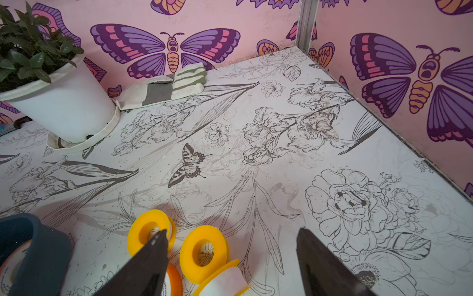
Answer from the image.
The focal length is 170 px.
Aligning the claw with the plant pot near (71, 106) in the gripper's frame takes 324 millimeters left and 4 millimeters up.
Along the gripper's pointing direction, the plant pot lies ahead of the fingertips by 263 millimeters.
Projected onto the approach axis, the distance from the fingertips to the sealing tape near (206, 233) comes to 82 millimeters.
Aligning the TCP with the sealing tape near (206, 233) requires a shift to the left.
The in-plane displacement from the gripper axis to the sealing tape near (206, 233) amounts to 35 millimeters left and 103 millimeters down.
